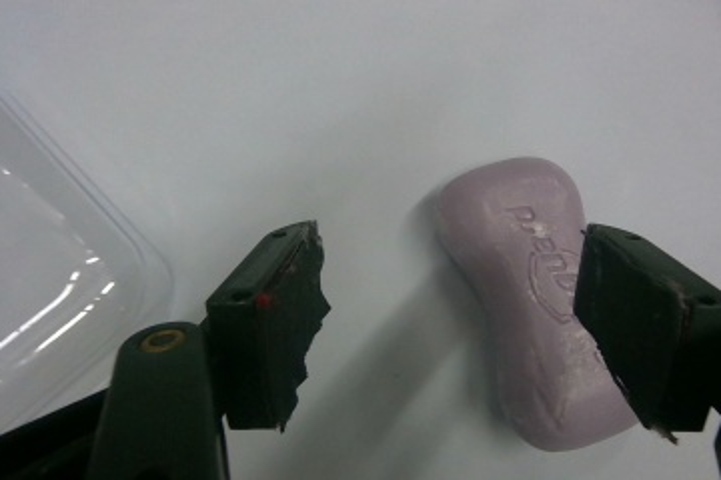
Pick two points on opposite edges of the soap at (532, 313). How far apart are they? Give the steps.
Physical span: about 9.0 cm
Edges: (495, 164), (567, 449)
Span in pixels = sqrt((567 - 495)^2 + (449 - 164)^2) = 294 px
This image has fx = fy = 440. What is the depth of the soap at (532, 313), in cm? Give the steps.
Depth = focal length * physical span / span in pixels = 440 * 9.0 / 294 = 13.5 cm
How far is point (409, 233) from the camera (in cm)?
16.5
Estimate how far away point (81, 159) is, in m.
0.160
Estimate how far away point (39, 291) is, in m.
0.145
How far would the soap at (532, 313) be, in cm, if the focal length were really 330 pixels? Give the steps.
Depth = focal length * physical span / span in pixels = 330 * 9.0 / 294 = 10.1 cm
